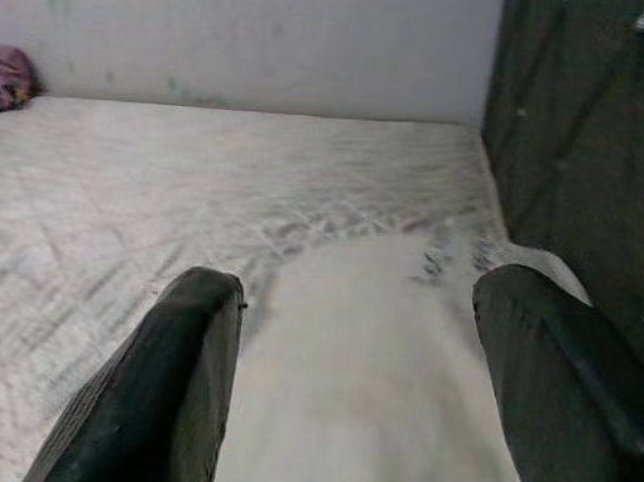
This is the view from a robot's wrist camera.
<question>Which is the more distant of pixel (174, 350) and pixel (181, 208)?</question>
<answer>pixel (181, 208)</answer>
<question>Estimate the real-world distance between pixel (571, 275) and pixel (436, 299). Write numbers in words.</question>
<answer>seven inches</answer>
<question>What distance is pixel (436, 299) from the camera at? Write numbers in words.</question>
<answer>sixteen inches</answer>
<question>What distance is there between pixel (597, 372) and pixel (503, 203)? Write numbers in words.</question>
<answer>thirty-four inches</answer>
<question>Farther one, pixel (571, 275) or pixel (597, 372)?</question>
<answer>pixel (571, 275)</answer>
<question>Compute the depth of pixel (447, 263) in camera coordinates. Write numbers in words.</question>
<answer>eighteen inches</answer>
<question>Tell me how far it is between pixel (181, 208) and pixel (174, 350). Write numbers in words.</question>
<answer>thirty-four inches</answer>
